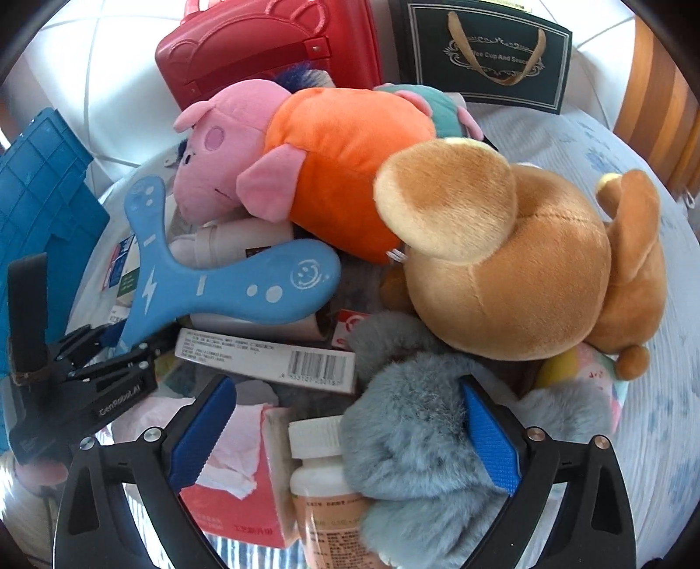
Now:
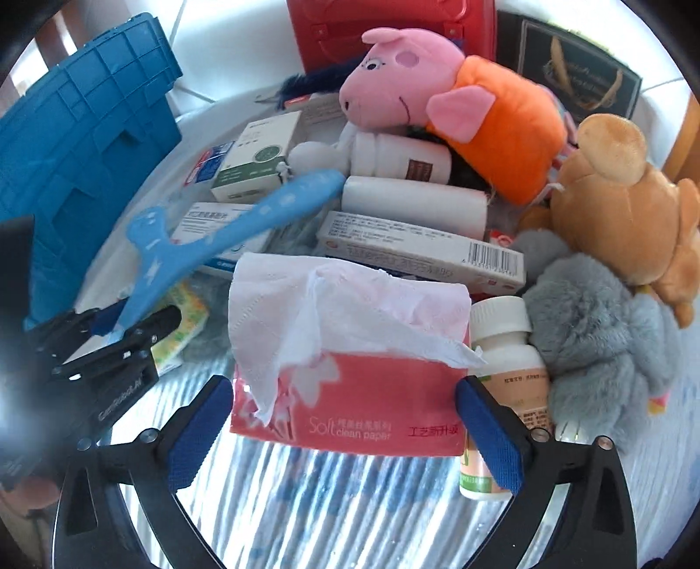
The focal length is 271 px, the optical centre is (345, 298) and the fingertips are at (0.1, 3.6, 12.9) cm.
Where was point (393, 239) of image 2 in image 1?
[224, 357]
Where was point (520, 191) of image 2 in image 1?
[370, 255]
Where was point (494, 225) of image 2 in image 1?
[357, 292]
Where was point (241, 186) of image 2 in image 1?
[134, 295]
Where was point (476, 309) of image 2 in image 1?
[290, 430]
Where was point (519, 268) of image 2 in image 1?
[347, 374]
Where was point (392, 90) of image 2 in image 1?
[204, 184]
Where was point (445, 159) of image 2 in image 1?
[286, 234]
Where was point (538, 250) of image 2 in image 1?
[373, 346]
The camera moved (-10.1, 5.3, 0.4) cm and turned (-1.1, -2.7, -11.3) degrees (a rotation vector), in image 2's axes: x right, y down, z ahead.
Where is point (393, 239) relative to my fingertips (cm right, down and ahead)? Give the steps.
In image 1: (224, 357)
Lens distortion: too large to triangulate
Depth by eye ≈ 15.1 cm
Right of the camera ≈ 2.8 cm
Down from the camera ≈ -3.4 cm
Offset = (right, down, depth) − fingertips = (2.8, -3.4, 15.1) − (0.1, 3.6, 12.9) = (2.7, -7.0, 2.2) cm
Between the fingers? no
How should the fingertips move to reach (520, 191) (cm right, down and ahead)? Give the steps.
In image 1: (370, 255)
Lens distortion: too large to triangulate
Depth by eye ≈ 15.8 cm
Right of the camera ≈ 13.0 cm
Down from the camera ≈ -7.9 cm
Offset = (right, down, depth) − fingertips = (13.0, -7.9, 15.8) − (0.1, 3.6, 12.9) = (12.9, -11.5, 2.9) cm
Between the fingers? no
